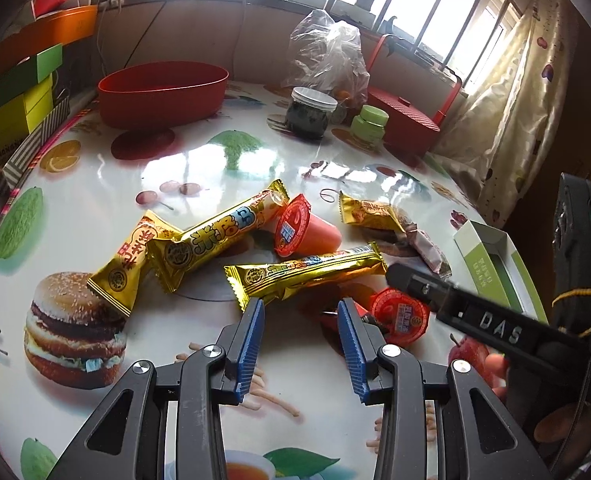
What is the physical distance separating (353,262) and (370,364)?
0.108m

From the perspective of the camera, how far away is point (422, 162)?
1.443ft

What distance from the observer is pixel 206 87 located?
25.4cm

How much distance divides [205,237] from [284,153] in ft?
0.581

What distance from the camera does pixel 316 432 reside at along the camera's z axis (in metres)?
0.113

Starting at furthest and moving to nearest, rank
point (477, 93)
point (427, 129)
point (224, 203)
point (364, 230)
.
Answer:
point (477, 93)
point (427, 129)
point (364, 230)
point (224, 203)

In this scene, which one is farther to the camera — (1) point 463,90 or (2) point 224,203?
(1) point 463,90

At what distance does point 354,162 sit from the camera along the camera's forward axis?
12.96 inches

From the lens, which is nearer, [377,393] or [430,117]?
[377,393]

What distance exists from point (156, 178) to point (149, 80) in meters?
0.298

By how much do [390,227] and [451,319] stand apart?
16.4cm

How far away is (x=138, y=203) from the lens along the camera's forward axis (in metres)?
0.178

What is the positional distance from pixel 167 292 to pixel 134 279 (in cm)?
2.4

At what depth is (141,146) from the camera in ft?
0.733

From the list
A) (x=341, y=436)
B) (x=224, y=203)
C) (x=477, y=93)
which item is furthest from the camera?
(x=477, y=93)

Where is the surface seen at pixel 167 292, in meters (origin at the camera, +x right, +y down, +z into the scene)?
(-0.082, 0.033, 0.137)

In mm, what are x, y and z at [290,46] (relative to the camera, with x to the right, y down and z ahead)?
(-10, -376, 359)

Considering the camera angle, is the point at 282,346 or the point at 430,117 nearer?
the point at 282,346

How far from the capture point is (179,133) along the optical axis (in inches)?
10.13

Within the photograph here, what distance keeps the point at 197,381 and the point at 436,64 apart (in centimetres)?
87.4

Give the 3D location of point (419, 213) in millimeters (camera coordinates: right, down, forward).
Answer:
(169, -37, 300)

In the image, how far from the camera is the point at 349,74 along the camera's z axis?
1.206 feet

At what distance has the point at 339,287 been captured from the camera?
0.606ft
